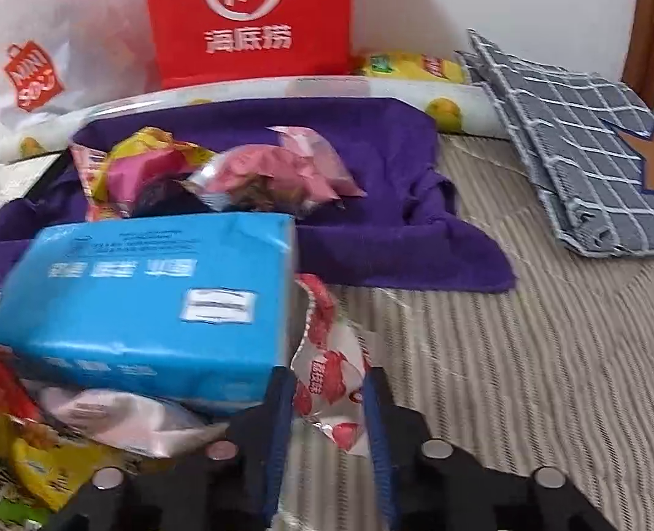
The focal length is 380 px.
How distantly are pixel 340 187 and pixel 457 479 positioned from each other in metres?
0.23

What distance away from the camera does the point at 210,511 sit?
0.192 feet

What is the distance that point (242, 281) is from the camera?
0.14 meters

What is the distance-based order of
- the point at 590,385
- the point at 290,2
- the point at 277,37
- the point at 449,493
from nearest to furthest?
1. the point at 449,493
2. the point at 590,385
3. the point at 290,2
4. the point at 277,37

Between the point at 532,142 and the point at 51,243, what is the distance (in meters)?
0.36

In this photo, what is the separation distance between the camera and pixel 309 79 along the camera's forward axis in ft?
1.15

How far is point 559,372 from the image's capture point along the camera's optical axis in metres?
0.18

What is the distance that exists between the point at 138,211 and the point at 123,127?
186 millimetres

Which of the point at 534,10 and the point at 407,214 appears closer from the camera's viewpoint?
the point at 407,214

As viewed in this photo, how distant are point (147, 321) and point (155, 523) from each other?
8.4 centimetres

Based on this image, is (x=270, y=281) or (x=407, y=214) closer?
(x=270, y=281)

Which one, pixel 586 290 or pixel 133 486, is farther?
pixel 586 290

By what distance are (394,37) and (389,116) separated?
21.6 cm

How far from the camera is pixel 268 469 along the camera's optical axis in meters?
0.07

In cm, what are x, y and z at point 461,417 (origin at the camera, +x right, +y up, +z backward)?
(6.4, -7.2, -16.2)

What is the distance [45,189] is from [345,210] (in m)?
0.27

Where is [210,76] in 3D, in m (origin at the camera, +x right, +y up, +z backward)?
(-0.134, 0.221, -0.384)

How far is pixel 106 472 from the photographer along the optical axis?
0.06 m

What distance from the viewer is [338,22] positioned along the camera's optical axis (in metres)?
0.34

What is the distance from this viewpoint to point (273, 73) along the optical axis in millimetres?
381

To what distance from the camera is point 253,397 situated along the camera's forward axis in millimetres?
137

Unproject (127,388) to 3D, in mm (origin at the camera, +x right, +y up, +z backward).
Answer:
(-82, -50, -134)

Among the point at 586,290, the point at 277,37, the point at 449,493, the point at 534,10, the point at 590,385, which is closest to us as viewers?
the point at 449,493
